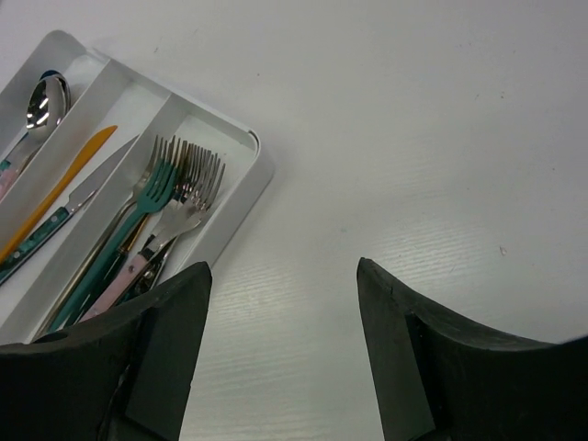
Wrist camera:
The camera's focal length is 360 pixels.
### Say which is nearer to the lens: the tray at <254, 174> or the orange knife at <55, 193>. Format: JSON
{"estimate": "tray"}

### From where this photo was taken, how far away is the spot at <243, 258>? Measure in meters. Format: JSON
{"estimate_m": 0.293}

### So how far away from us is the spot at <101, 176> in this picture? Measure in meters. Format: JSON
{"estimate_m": 0.332}

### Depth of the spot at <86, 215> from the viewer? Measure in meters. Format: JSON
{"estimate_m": 0.295}

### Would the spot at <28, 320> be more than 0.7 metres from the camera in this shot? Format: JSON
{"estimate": false}

